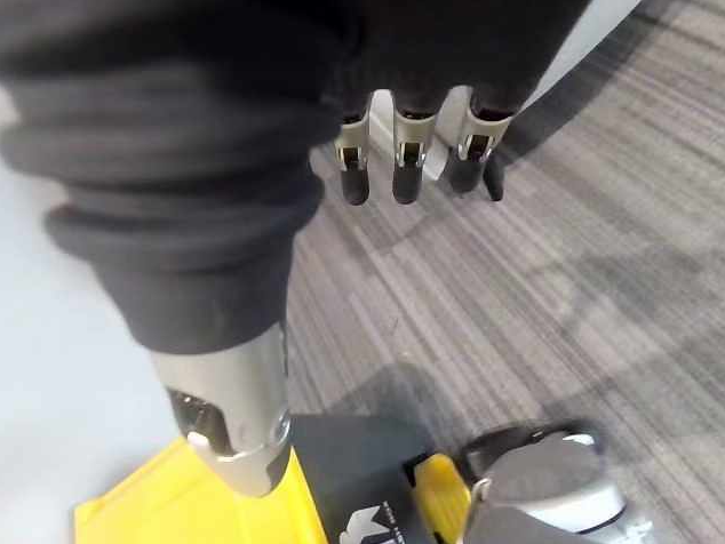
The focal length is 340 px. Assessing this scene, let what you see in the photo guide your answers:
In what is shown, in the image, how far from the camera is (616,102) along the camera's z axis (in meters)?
0.621

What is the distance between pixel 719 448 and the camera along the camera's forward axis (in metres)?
0.425

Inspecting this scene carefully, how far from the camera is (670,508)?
0.432 metres

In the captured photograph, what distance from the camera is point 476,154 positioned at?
0.138 metres

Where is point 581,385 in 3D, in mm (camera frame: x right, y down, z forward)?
(324, 169, 523)

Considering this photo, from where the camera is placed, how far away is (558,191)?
62.9 cm

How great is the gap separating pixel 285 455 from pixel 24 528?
1.723ft

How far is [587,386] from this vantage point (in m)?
0.519

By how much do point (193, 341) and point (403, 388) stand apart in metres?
0.659

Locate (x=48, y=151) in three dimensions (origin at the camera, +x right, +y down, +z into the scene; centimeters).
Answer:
(-4.2, -1.6, 4.6)

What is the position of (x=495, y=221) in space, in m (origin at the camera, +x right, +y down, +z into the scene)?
(0.250, -0.097, 0.671)

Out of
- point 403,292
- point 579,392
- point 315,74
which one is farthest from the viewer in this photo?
point 403,292

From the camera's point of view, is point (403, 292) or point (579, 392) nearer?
point (579, 392)

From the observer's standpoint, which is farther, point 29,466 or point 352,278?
point 352,278

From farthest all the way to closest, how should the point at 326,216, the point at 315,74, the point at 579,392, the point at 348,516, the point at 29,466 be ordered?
the point at 326,216
the point at 579,392
the point at 29,466
the point at 348,516
the point at 315,74

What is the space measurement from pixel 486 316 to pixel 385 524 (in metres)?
0.390

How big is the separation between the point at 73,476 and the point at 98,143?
1.953ft

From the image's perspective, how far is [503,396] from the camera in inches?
22.59

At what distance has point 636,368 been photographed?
496 millimetres

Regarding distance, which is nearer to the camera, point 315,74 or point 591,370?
point 315,74

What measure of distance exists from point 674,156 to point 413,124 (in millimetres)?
639

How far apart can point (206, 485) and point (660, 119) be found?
798mm

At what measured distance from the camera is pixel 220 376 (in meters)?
0.063
